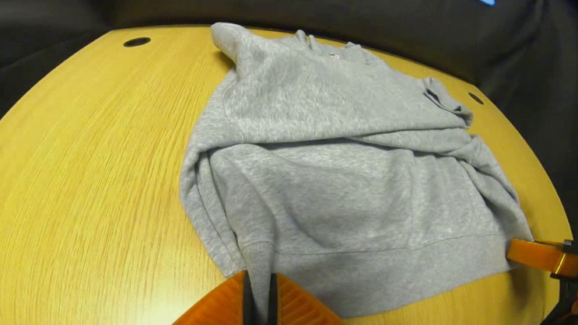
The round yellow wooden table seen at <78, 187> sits 14.7 centimetres from the camera.
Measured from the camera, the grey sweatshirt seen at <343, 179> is 19.1 centimetres away.
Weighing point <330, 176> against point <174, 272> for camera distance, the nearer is point <174, 272>.
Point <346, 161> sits 21.2 centimetres from the camera.
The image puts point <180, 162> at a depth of 18.7 centimetres.
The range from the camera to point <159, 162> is 18.2 centimetres.
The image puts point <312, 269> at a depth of 14.0 centimetres.
